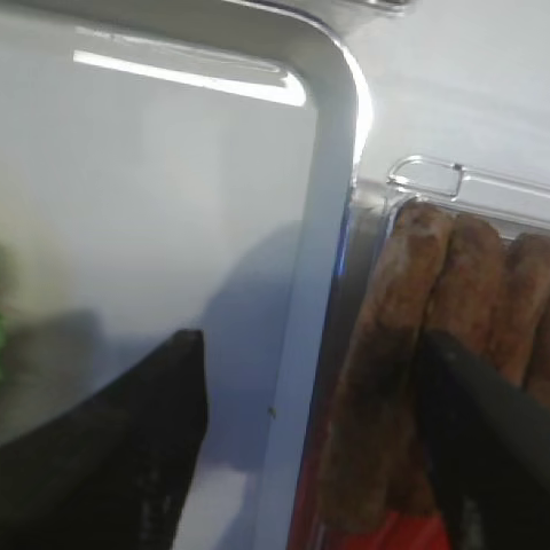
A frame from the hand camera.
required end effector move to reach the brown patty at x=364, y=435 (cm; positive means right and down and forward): (1.3, 2.4, 0.9)
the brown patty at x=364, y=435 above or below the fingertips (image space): below
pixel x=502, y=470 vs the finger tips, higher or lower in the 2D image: lower
